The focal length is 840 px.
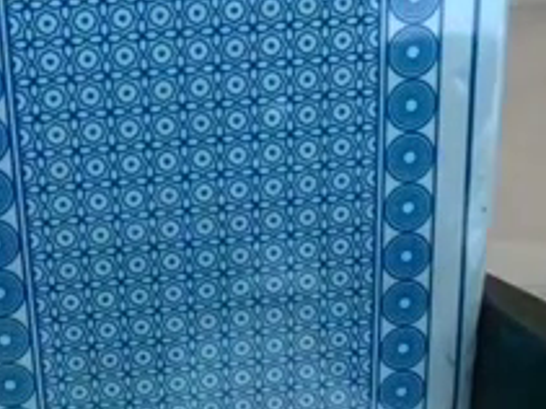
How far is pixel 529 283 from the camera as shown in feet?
0.644

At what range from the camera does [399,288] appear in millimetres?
93

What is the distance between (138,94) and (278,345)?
0.031 metres

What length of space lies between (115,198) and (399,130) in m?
0.029

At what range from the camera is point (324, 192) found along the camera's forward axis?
0.087m

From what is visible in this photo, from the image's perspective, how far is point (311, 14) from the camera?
0.081m

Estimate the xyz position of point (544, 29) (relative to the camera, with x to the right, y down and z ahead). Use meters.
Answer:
(0.054, -0.036, 0.181)

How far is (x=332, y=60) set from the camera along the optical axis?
0.083 m

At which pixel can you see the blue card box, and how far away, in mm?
(187, 169), 83 mm

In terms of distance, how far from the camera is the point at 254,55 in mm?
81

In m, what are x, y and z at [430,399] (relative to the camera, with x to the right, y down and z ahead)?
(0.017, 0.022, 0.099)

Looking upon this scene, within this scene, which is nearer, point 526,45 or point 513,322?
point 513,322

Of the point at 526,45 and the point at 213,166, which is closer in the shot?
the point at 213,166

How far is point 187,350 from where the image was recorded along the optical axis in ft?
0.293

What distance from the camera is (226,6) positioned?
7.8cm

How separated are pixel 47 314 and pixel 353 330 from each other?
33 millimetres

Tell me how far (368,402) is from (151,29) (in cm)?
4.8
